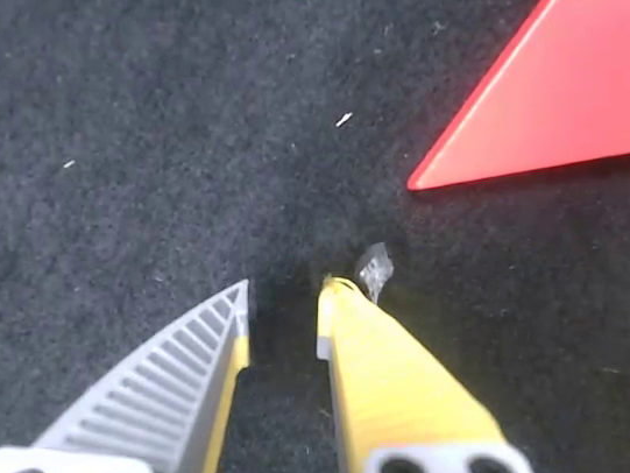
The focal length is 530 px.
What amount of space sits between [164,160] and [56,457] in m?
0.072

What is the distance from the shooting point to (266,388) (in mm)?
139

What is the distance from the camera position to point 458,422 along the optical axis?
8.8 cm

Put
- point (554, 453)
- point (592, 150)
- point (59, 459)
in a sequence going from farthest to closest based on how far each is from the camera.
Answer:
point (554, 453)
point (592, 150)
point (59, 459)

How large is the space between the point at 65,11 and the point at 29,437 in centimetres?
10.8

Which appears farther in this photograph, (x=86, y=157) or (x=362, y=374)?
(x=86, y=157)

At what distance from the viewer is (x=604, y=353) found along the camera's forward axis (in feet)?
0.470

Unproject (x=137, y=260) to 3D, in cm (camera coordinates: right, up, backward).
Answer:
(-4.4, -0.6, -13.1)

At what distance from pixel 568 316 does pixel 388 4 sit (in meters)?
0.090

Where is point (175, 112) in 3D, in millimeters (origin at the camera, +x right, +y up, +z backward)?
(-34, 30, -125)

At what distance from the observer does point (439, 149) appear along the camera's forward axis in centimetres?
12.2

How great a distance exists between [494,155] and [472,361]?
54mm

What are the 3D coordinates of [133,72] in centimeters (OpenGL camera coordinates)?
(-4.3, 3.9, -12.3)

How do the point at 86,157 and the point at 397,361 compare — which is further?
the point at 86,157

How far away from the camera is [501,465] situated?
78mm

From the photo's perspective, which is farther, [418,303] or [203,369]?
[418,303]

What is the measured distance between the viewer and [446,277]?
13.7cm

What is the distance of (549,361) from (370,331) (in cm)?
5.9

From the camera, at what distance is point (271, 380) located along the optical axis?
5.47 inches

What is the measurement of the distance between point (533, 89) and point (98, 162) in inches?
4.03

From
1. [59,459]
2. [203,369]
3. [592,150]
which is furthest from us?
[592,150]

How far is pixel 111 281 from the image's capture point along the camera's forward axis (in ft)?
0.430

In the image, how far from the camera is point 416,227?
134 mm
